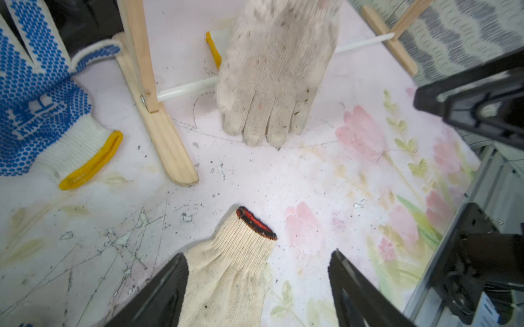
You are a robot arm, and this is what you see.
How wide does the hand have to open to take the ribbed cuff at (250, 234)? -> 6.6 cm
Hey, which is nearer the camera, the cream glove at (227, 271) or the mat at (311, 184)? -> The cream glove
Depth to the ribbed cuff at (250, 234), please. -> 22.5 cm
